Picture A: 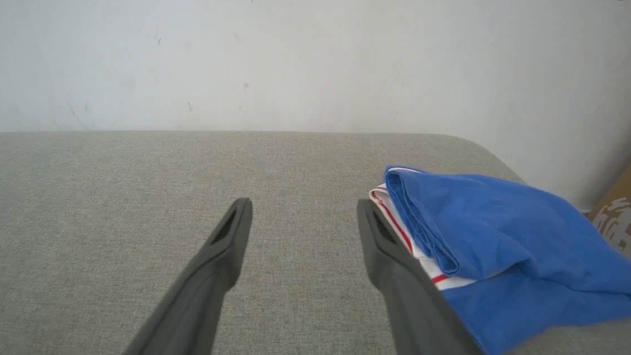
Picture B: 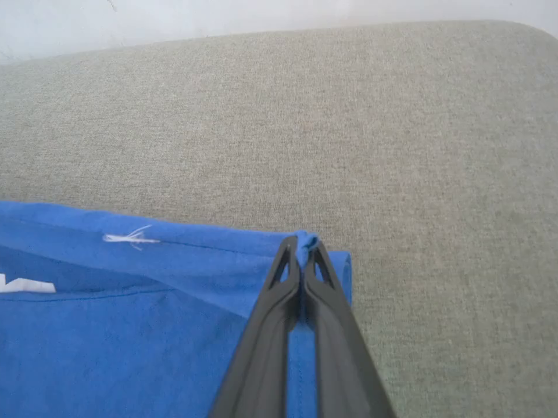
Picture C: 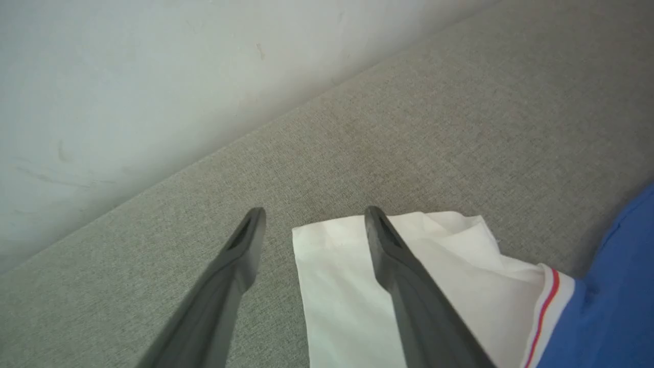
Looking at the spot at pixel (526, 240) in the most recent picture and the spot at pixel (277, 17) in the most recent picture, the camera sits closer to the spot at pixel (526, 240) in the most recent picture.
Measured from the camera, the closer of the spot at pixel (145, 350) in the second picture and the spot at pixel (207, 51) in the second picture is the spot at pixel (145, 350) in the second picture.
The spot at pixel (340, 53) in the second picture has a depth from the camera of 27.6 centimetres.
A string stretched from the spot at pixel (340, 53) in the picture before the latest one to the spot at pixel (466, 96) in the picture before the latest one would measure 12.3 centimetres.
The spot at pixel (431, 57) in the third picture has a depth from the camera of 25.7 centimetres.
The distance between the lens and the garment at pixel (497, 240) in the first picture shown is 22.9 centimetres.
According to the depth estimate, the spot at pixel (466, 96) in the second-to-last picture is 22.8 centimetres from the camera.
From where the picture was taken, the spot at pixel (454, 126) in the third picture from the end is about 61.3 centimetres away.
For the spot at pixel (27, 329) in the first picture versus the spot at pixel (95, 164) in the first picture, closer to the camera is the spot at pixel (27, 329) in the first picture.
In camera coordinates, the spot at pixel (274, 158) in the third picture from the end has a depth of 37.7 centimetres.
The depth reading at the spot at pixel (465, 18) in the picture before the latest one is 37.3 centimetres.
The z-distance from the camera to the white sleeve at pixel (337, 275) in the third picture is 16.5 centimetres.
